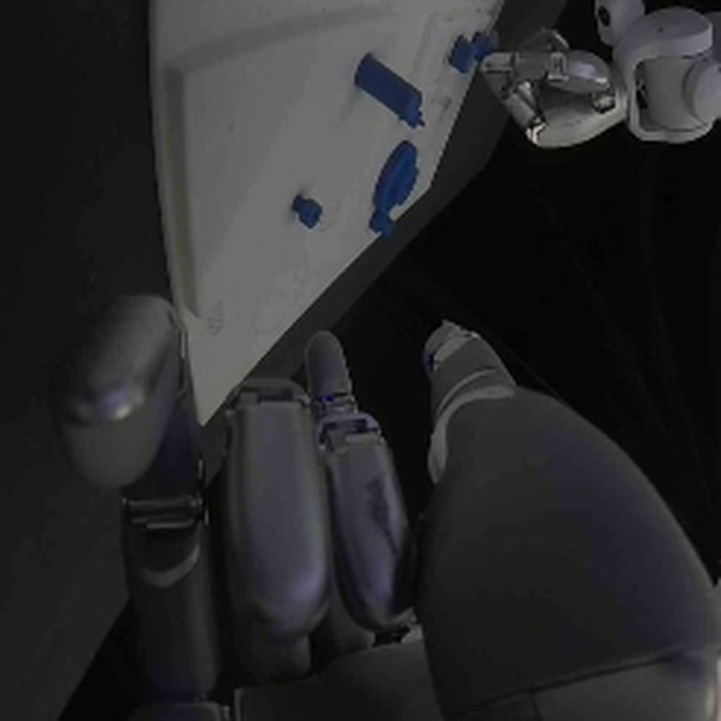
> Okay, how far behind the spot at x=112, y=274 does the spot at x=300, y=212 sit? Reply in plain English.
Depth difference is 2.4 inches.
> How much distance separates the camera from the spot at x=441, y=156? Reply in plain English.
Maybe 19.0 inches.
> In this picture, how far from the camera is the spot at x=361, y=156? Reply in plain English.
It's 10.5 inches away.
> Of the spot at x=631, y=247 and the spot at x=118, y=206, which one is farther from the camera? Reply in plain English.
It's the spot at x=631, y=247.
